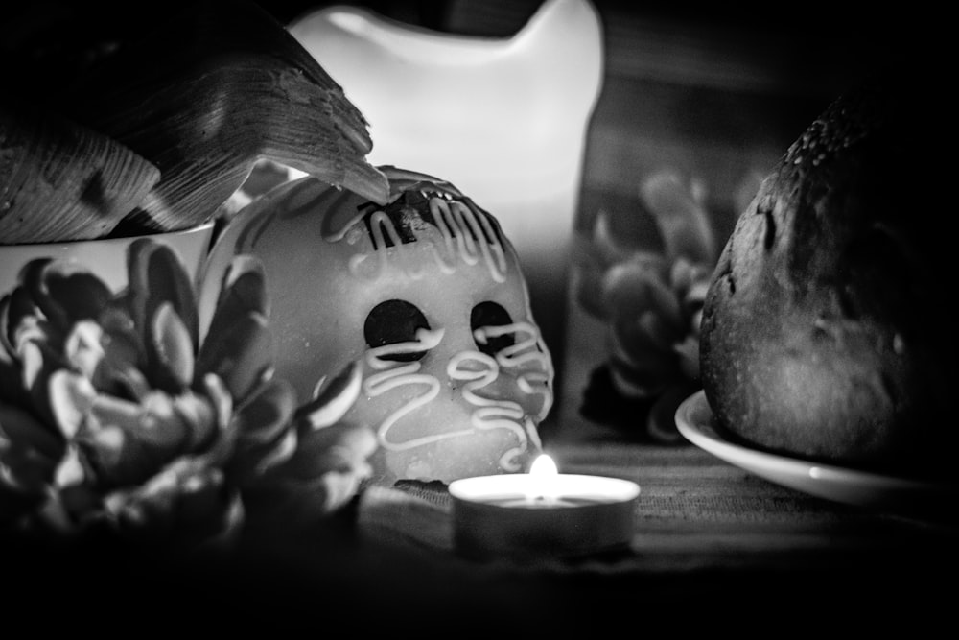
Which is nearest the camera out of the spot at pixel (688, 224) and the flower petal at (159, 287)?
the flower petal at (159, 287)
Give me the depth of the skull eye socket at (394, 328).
32.0 centimeters
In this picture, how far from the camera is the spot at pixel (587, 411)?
42.0 centimeters
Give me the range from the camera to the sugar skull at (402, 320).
32.0 centimeters
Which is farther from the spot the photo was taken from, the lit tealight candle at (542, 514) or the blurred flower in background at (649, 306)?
the blurred flower in background
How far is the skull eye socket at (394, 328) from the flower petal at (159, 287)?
5.9 centimeters
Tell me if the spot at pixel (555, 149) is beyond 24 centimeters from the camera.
yes
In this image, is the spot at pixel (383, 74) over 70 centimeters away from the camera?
no
